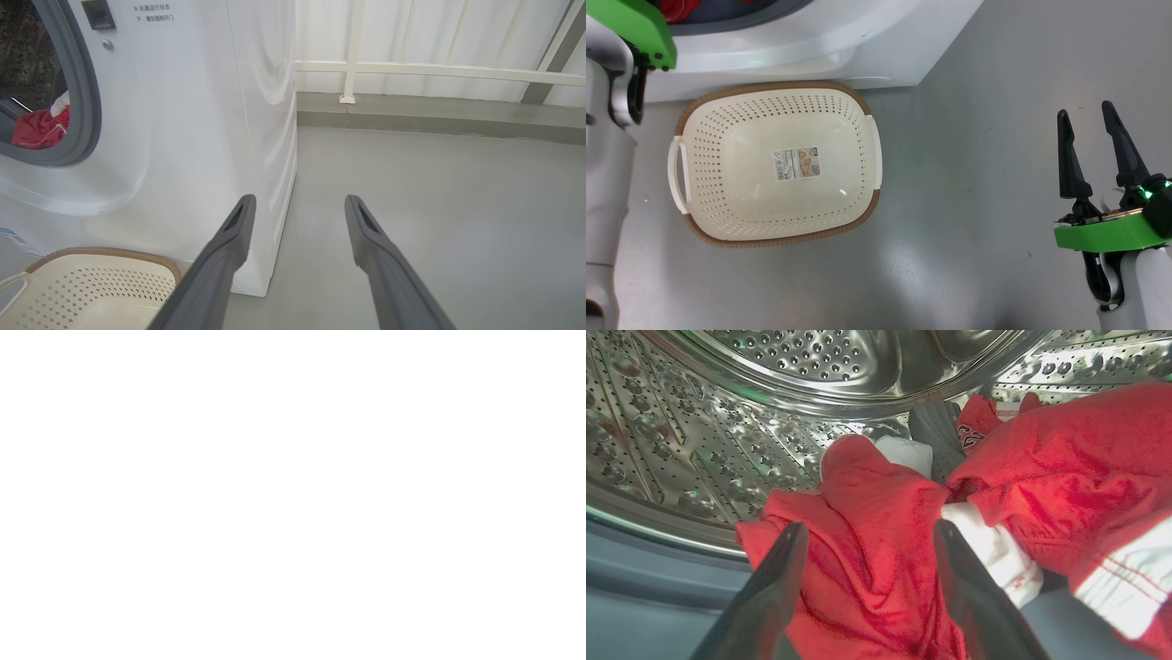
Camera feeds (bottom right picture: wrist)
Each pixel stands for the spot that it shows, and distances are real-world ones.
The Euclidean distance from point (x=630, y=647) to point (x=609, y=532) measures 0.054 meters.
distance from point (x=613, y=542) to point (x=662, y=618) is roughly 0.042 meters
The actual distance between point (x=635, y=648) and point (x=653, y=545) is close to 0.050 meters.
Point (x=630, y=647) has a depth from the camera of 0.125 meters.
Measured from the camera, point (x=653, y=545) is 0.157 meters away.
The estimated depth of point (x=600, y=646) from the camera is 0.117 meters.
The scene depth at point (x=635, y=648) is 0.126 meters.
